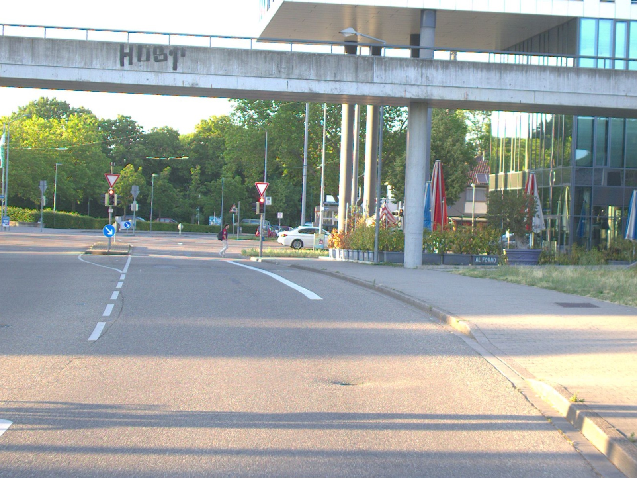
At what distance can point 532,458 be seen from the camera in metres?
8.80

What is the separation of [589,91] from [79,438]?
37.5 metres

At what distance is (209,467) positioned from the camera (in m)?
8.34

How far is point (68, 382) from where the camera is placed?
12.6 metres

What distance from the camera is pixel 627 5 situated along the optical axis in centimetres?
5668

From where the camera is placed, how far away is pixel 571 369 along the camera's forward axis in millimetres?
14271

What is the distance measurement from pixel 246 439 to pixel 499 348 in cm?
755

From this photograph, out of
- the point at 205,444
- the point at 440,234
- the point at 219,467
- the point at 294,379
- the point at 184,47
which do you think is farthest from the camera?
the point at 440,234

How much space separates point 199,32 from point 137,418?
33.9 meters

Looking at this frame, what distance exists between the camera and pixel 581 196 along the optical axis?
6845 centimetres

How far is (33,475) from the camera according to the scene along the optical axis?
8048mm

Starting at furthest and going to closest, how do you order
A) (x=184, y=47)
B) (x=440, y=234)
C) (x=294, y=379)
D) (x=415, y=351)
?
(x=440, y=234) → (x=184, y=47) → (x=415, y=351) → (x=294, y=379)

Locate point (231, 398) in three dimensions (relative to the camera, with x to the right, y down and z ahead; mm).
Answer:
(-742, 1354, 11656)

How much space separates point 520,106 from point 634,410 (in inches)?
1456

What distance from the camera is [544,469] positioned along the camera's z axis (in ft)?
27.5

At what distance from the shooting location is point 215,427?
9937mm

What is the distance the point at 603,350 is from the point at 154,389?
6.27m

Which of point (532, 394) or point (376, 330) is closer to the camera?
point (532, 394)

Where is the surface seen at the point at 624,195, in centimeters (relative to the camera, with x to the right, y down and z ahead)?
(1273, -181, 5703)

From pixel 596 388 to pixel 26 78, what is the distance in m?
33.9

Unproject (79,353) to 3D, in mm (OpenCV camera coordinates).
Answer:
(-2673, 1274, 15236)

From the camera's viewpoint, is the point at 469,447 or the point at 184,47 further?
the point at 184,47
